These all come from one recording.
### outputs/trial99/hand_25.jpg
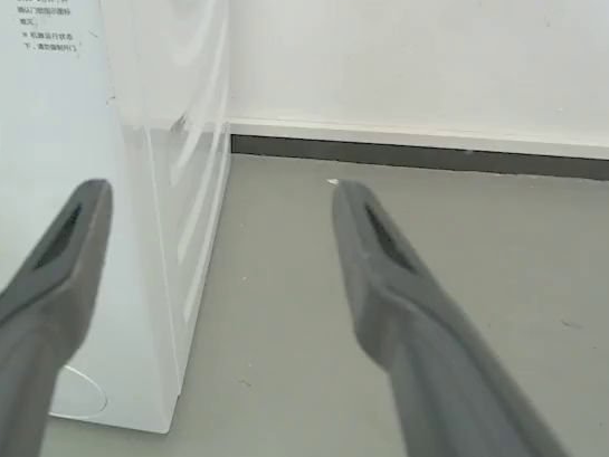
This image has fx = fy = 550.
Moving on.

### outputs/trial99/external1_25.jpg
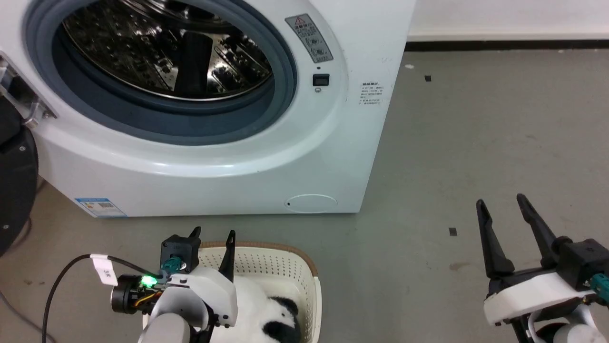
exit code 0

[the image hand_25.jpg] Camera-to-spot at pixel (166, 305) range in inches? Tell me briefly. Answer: It's roughly 19.4 inches from the lens.
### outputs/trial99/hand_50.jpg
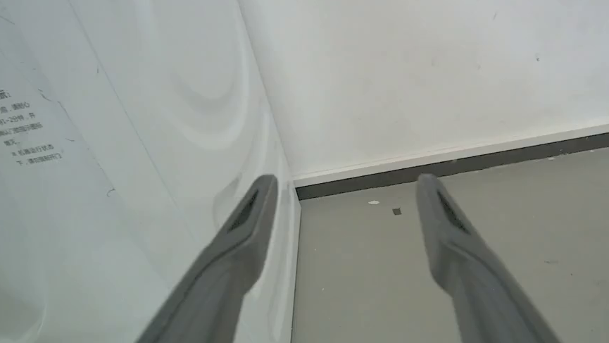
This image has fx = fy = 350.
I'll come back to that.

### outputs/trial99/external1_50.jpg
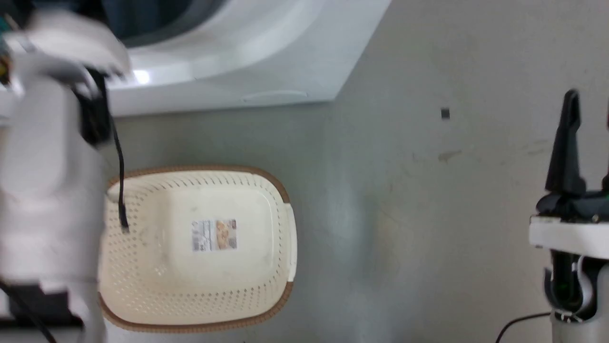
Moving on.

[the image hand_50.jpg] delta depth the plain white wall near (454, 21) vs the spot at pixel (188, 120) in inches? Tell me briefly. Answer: Estimated 11.0 inches.
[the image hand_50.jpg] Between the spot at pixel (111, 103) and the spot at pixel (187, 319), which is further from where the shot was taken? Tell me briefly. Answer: The spot at pixel (111, 103) is more distant.
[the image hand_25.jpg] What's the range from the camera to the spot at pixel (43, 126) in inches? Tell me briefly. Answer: 12.0 inches from the camera.
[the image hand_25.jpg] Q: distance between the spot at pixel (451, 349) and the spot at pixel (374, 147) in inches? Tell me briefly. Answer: Close to 33.9 inches.
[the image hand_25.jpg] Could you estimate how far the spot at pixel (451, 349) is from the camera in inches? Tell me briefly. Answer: About 3.1 inches.
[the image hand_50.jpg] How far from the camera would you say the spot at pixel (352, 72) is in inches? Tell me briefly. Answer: 27.6 inches or so.
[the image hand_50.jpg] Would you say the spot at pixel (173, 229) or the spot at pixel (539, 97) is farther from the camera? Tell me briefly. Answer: Probably the spot at pixel (539, 97).
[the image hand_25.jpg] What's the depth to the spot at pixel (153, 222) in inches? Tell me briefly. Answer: Approximately 16.1 inches.
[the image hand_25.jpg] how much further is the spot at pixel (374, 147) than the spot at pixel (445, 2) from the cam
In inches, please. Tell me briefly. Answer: That's about 6.1 inches.
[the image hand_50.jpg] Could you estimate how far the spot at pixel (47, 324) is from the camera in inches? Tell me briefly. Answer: The depth is 12.4 inches.
